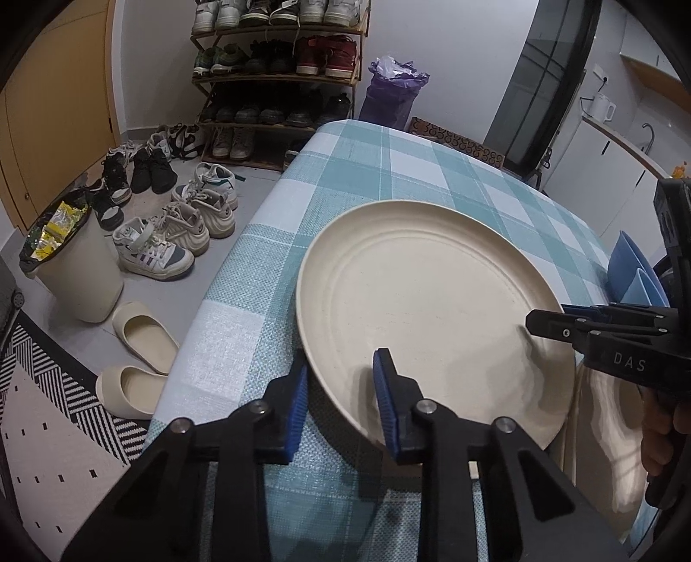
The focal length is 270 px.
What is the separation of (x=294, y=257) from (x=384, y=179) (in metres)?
0.158

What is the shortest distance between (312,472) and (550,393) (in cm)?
15.7

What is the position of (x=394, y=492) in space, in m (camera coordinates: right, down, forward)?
(0.024, 0.099, 0.098)

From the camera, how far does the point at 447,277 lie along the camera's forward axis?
0.182m

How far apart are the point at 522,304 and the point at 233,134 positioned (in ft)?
4.170

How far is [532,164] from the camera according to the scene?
4.862 ft

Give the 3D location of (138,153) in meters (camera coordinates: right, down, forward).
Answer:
(-0.941, -0.614, 0.827)

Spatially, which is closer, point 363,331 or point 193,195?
point 363,331

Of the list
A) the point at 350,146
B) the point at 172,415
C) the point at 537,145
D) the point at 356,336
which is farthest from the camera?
the point at 537,145

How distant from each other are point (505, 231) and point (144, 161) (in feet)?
4.264

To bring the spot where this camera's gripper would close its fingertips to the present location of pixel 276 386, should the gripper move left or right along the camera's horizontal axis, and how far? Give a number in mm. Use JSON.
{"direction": "left", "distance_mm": 25}

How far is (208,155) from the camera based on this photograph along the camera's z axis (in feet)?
3.352

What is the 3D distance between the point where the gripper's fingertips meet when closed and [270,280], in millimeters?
67

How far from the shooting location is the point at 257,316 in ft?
0.472

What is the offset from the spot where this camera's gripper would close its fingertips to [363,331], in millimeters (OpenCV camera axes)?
(11, -11, 15)

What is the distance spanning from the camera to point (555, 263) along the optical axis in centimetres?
26.0

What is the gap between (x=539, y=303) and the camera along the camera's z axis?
6.80 inches

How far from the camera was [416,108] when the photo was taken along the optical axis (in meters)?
0.949

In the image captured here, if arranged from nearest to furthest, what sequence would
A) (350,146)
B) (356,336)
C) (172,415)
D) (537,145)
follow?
(172,415) < (356,336) < (350,146) < (537,145)

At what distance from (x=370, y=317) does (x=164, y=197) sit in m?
1.052

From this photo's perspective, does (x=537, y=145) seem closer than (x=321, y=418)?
No

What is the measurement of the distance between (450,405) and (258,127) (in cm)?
109.0

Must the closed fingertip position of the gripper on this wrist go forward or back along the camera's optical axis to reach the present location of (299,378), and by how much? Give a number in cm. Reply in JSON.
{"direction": "back", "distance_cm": 3.2}

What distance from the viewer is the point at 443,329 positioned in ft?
0.515

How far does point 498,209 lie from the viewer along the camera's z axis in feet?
0.985

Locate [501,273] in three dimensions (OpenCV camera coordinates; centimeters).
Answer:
(13.1, -1.2, 19.2)
